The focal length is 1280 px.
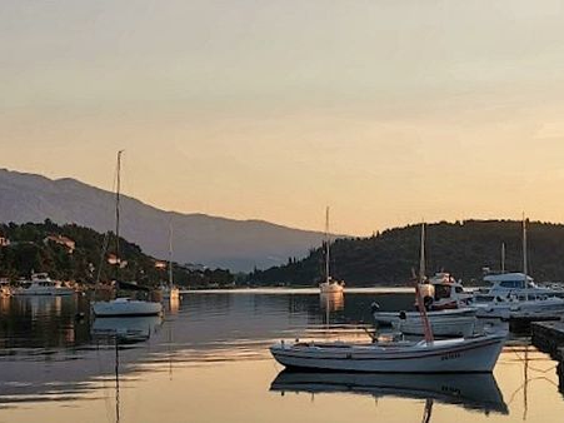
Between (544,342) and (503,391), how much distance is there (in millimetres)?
18337

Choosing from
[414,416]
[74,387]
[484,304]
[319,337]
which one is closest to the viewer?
[414,416]

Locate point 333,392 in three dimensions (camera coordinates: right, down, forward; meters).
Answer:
(1.27, 4.48, 31.73)

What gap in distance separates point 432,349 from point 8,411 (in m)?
12.0

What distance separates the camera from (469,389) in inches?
1243

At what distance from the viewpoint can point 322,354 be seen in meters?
35.9

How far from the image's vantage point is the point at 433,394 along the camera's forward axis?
30439mm

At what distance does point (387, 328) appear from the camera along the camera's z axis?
64.8m

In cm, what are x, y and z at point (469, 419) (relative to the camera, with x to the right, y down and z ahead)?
(387, 430, 2630)

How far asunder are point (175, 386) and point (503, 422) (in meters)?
10.2

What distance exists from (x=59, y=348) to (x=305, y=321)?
2927 cm

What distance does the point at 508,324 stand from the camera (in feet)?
211

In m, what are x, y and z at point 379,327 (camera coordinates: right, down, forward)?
(5.02, 5.96, 65.83)

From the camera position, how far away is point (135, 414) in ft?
88.2

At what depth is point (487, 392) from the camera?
3108 cm

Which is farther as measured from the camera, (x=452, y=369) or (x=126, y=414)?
(x=452, y=369)

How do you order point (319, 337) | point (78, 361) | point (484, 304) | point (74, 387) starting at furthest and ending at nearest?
point (484, 304) > point (319, 337) > point (78, 361) > point (74, 387)

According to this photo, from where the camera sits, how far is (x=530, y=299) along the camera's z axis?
7327 centimetres

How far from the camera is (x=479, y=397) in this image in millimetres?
30091

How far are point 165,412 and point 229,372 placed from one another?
1007 cm

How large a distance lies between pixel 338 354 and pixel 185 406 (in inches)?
309

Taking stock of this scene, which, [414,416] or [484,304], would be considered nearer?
[414,416]

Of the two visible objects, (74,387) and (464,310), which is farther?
(464,310)
